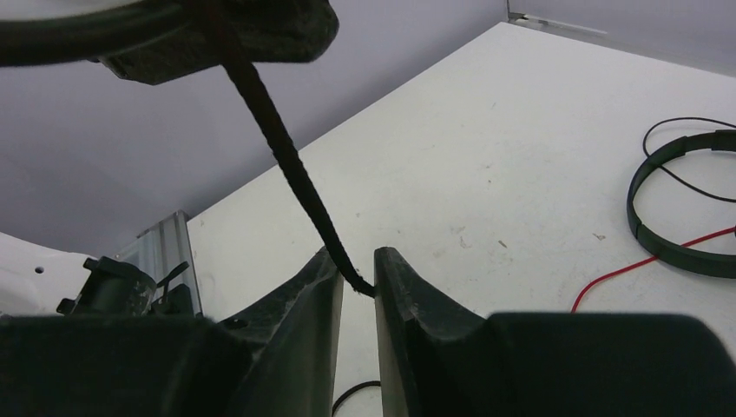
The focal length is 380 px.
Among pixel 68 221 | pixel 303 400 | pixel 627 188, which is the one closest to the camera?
pixel 303 400

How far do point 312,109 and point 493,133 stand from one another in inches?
12.91

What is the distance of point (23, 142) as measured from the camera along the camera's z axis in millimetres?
522

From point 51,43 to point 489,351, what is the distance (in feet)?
0.31

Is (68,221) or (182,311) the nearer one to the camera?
(182,311)

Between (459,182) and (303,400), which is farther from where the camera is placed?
(459,182)

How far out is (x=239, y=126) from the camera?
646mm

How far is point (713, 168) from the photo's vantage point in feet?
1.24

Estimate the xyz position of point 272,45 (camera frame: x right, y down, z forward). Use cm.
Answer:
(-2.0, -3.4, 8.0)

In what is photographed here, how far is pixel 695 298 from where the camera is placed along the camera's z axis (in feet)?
1.01

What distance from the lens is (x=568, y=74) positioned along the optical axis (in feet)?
1.83

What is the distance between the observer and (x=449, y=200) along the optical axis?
0.48 metres

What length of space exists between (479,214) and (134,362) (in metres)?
0.44

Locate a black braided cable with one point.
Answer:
(286, 156)

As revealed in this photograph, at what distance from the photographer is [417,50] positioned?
716 millimetres

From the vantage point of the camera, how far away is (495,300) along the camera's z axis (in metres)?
0.37

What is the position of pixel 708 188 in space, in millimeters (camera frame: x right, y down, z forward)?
(338, -19, 366)

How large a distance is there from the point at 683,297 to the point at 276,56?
383mm
